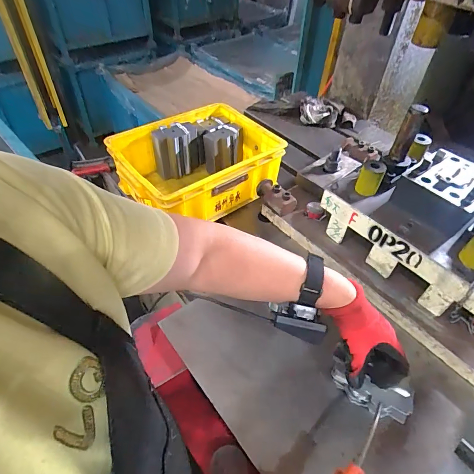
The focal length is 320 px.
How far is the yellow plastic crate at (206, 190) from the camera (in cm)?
81.1
